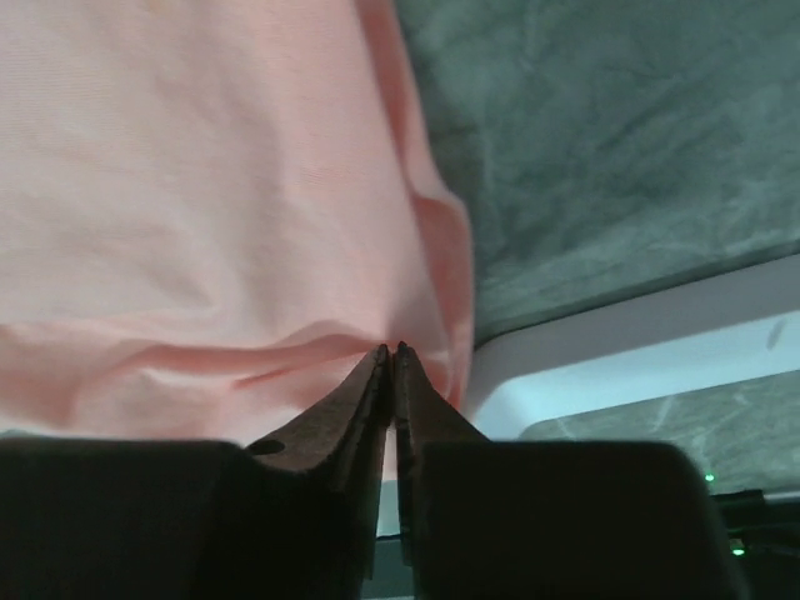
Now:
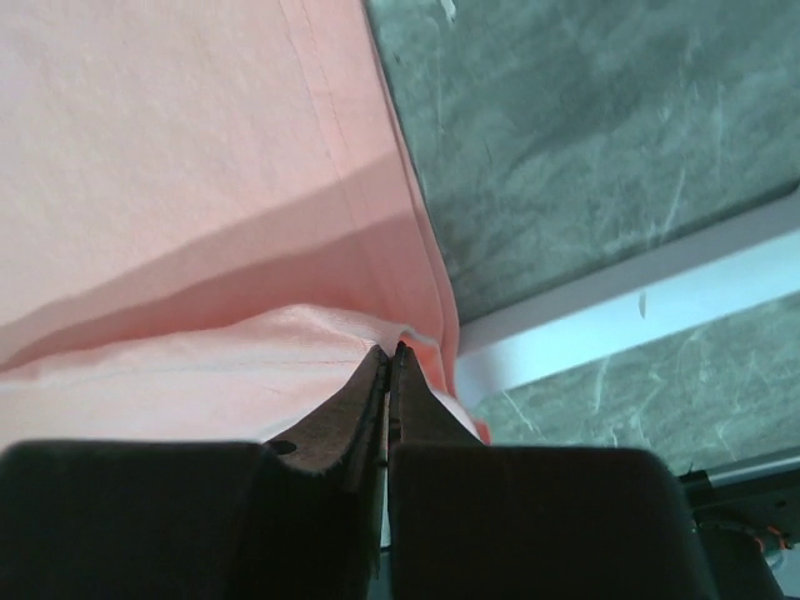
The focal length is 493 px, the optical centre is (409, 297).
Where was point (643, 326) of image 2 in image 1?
[764, 357]
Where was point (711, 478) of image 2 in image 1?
[768, 496]
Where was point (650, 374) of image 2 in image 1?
[735, 396]
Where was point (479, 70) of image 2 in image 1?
out of view
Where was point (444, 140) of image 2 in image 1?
[529, 82]
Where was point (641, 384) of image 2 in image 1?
[720, 405]
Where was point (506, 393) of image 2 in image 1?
hidden
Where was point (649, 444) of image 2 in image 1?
[708, 462]
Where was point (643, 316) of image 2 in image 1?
[769, 348]
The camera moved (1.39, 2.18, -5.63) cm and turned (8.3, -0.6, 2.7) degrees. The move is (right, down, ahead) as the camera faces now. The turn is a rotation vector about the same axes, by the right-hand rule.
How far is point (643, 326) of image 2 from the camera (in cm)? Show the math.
Match in image 1: (764, 357)
Lens distortion: small
With the camera's turn undone = (764, 357) rotated by (-8.3, 0.6, -2.7) degrees = (786, 414)
Disparity in x = 786 - 643 = 143 px
Pixels from centre = 786 - 409 = 377 px
Depth = (focal length * move right - pixels from centre * move ahead) / disparity = (493 * 1.39 - 377 * (-5.63)) / 143 = (685.27 - (-2122.51)) / 143 = 2807.78 / 143 = 19.6 cm
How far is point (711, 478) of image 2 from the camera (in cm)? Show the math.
Match in image 1: (768, 496)
Lens distortion: small
With the camera's turn undone = (768, 496) rotated by (-8.3, 0.6, -2.7) degrees = (814, 568)
Disparity in x = 814 - 711 = 103 px
Pixels from centre = 814 - 409 = 405 px
Depth = (focal length * move right - pixels from centre * move ahead) / disparity = (493 * 1.39 - 405 * (-5.63)) / 103 = (685.27 - (-2280.15)) / 103 = 2965.42 / 103 = 28.8 cm
